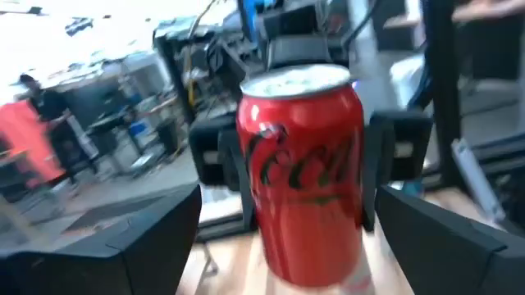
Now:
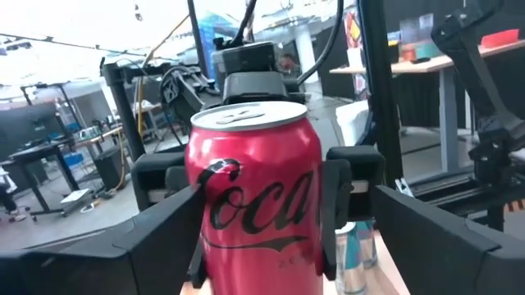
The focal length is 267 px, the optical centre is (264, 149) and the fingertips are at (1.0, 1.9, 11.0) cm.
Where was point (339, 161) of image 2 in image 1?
[382, 124]
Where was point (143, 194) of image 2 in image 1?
[199, 157]
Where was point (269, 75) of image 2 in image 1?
[311, 39]
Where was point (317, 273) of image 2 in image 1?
[356, 227]
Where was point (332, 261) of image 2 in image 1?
[370, 215]
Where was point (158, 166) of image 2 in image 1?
[211, 132]
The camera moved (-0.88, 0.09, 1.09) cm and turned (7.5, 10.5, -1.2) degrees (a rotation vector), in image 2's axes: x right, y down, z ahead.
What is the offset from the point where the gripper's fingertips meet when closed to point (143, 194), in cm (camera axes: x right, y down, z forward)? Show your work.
In image 1: (199, 157)
Lens distortion: small
Without the rotation = (199, 157) rotated by (-7.5, -10.5, 1.2) degrees = (142, 192)
Disparity in y = 192 − 194 = -2 px, too small to triangulate
Depth ≈ 19.6 cm
Right of the camera = (x − centre x) × depth / focal length = (143 − 264) × 19.6 / 267 = -8.9 cm
Down from the camera = (y − centre y) × depth / focal length = (194 − 149) × 19.6 / 267 = 3.3 cm
Offset = (right, down, depth) − fingertips = (-8.9, 3.3, 19.6) − (1.0, 1.9, 11.0) = (-9.9, 1.4, 8.6) cm
Between the fingers? no
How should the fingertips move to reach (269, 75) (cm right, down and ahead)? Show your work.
In image 1: (311, 39)
Lens distortion: small
Without the rotation = (311, 39) rotated by (-7.5, -10.5, 1.2) degrees = (262, 80)
Disparity in x = 262 − 269 = -7 px, too small to triangulate
Depth ≈ 21.0 cm
Right of the camera = (x − centre x) × depth / focal length = (269 − 264) × 21.0 / 267 = 0.4 cm
Down from the camera = (y − centre y) × depth / focal length = (75 − 149) × 21.0 / 267 = -5.8 cm
Offset = (right, down, depth) − fingertips = (0.4, -5.8, 21.0) − (1.0, 1.9, 11.0) = (-0.6, -7.7, 10.0) cm
Between the fingers? no
